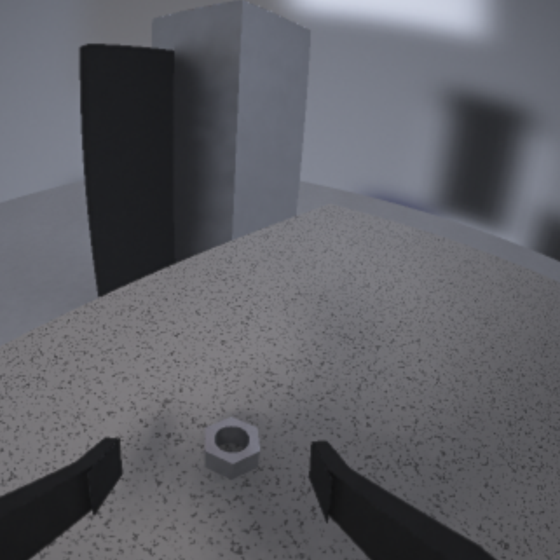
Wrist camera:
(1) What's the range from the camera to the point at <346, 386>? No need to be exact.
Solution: The depth is 229 millimeters.
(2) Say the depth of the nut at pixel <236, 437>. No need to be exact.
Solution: The nut at pixel <236, 437> sits about 175 millimeters away.
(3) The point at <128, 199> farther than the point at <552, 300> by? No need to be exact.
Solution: By about 995 millimeters.
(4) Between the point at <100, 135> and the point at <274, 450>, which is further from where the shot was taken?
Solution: The point at <100, 135>.
